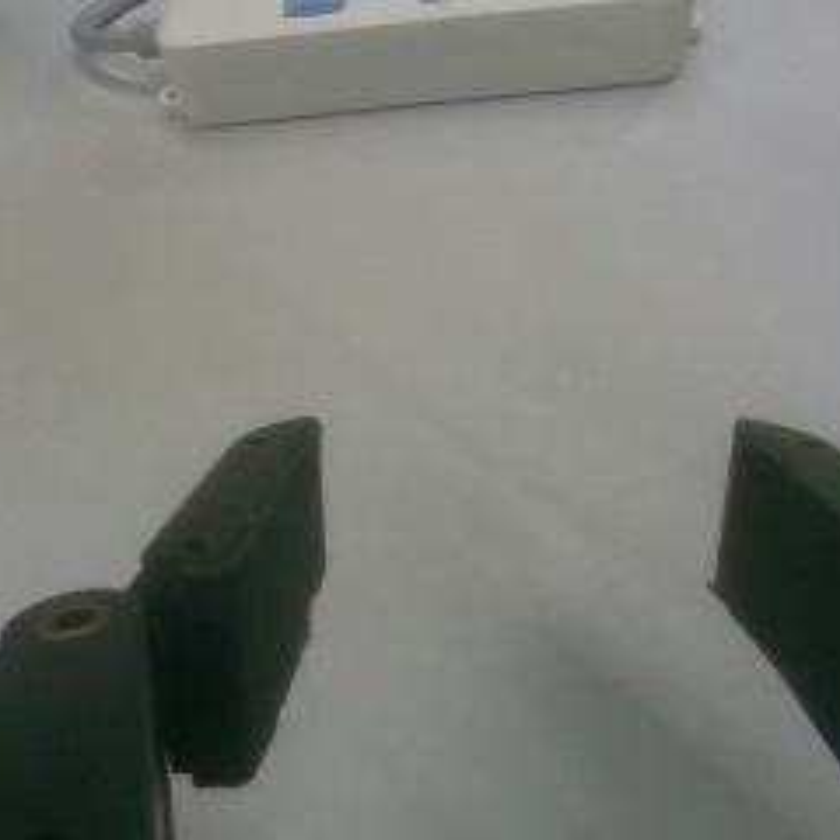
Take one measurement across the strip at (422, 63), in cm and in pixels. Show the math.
Real size ≈ 16.0 cm
Endpoints: (162, 63), (680, 63)
Size in the image = 680 − 162 = 518 px
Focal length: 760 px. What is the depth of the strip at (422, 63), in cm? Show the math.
Distance = focal length × real size ÷ size in the image = 760 × 16.0 ÷ 518 = 23.5 cm
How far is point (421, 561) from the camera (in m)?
0.150
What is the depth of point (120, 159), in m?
0.246
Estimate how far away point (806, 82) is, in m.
0.236
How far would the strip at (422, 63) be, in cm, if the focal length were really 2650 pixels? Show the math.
Distance = focal length × real size ÷ size in the image = 2650 × 16.0 ÷ 518 = 81.9 cm
